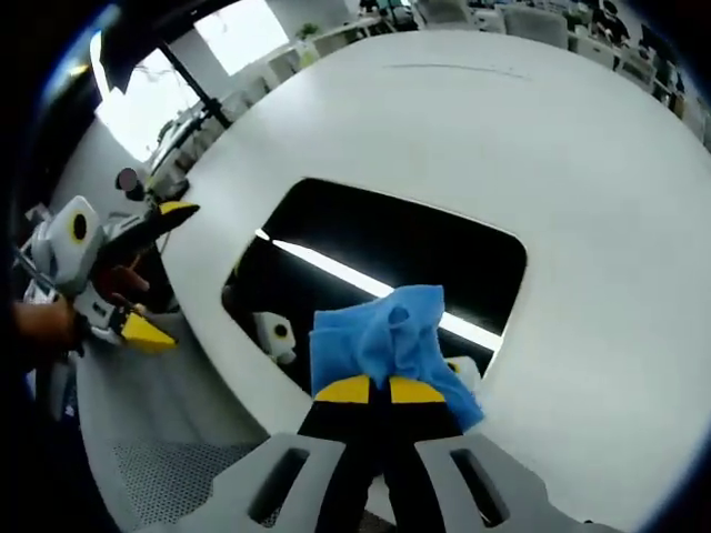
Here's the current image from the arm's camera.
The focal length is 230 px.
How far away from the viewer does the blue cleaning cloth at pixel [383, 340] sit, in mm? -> 106 millimetres
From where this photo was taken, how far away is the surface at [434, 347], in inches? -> 4.5 inches
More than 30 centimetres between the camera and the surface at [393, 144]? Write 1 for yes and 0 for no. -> 0
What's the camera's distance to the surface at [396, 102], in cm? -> 26.8 centimetres
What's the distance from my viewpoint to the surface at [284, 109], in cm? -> 40.1 centimetres
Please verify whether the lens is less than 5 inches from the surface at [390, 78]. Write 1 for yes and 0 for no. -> 0
